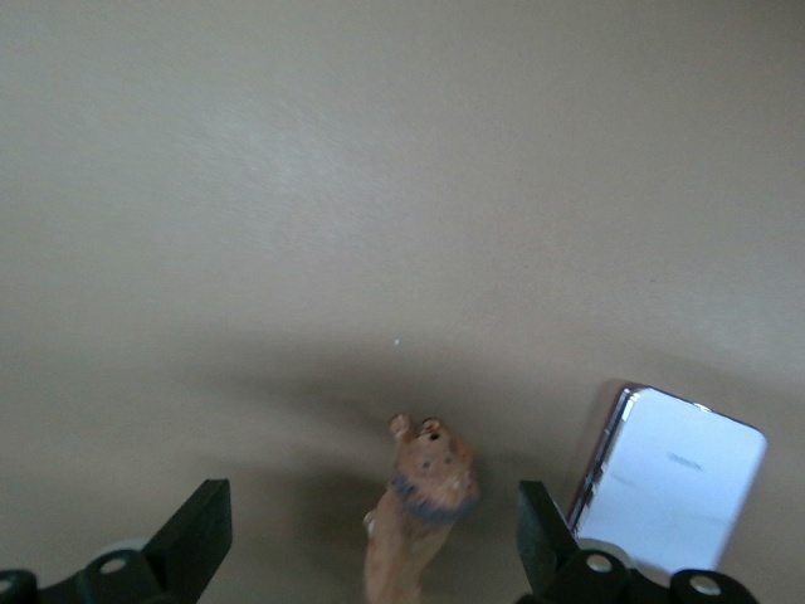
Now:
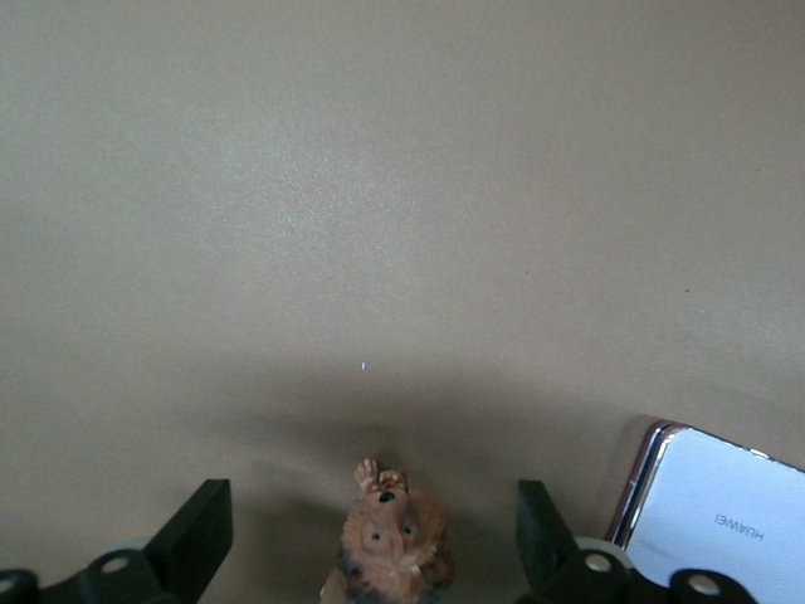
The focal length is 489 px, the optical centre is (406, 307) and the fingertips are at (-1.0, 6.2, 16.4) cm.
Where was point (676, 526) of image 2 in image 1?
[638, 462]
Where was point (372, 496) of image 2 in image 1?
[421, 437]
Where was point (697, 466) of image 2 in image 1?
[655, 417]
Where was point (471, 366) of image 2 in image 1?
[481, 342]
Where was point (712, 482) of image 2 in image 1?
[667, 429]
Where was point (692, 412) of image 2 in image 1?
[653, 376]
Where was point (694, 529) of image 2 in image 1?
[652, 464]
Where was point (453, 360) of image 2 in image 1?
[467, 337]
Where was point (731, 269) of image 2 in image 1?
[688, 263]
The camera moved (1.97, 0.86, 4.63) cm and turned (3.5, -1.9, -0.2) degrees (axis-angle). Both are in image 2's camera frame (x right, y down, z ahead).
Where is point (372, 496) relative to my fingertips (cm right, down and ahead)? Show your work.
Match in image 1: (421, 437)
Lens distortion: small
Without the rotation = (421, 437) rotated by (-3.5, 1.9, 0.2) degrees = (437, 470)
Disparity in x = 437 - 372 = 65 px
Pixels from centre = 437 - 406 = 31 px
Depth = (focal length * move right - pixels from centre * move ahead) / disparity = (489 * 1.97 - 31 * 4.63) / 65 = (963.33 - 143.53) / 65 = 819.8 / 65 = 12.6 cm
Right of the camera = (x - centre x) * depth / focal length = (372 - 406) * 12.6 / 489 = -0.9 cm
Down from the camera = (y - centre y) * depth / focal length = (496 - 307) * 12.6 / 489 = 4.9 cm
Offset = (right, down, depth) - fingertips = (-0.9, 4.9, 12.6) - (-1.0, 6.2, 16.4) = (0.1, -1.3, -3.8) cm
Would closing now pinch that exact spot? maybe
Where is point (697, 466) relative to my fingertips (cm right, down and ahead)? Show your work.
Match in image 1: (655, 417)
Lens distortion: small
Without the rotation = (655, 417) rotated by (-3.5, 1.9, 0.2) degrees = (680, 452)
Disparity in x = 680 - 697 = -17 px
Pixels from centre = 680 - 406 = 274 px
Depth = (focal length * move right - pixels from centre * move ahead) / disparity = (489 * 1.97 - 274 * 4.63) / (-17) = (963.33 - 1268.62) / (-17) = -305.29 / (-17) = 18.0 cm
Right of the camera = (x - centre x) * depth / focal length = (697 - 406) * 18.0 / 489 = 10.7 cm
Down from the camera = (y - centre y) * depth / focal length = (466 - 307) * 18.0 / 489 = 5.9 cm
Offset = (right, down, depth) - fingertips = (10.7, 5.9, 18.0) - (-1.0, 6.2, 16.4) = (11.7, -0.3, 1.6) cm
Would closing now pinch that exact spot? no
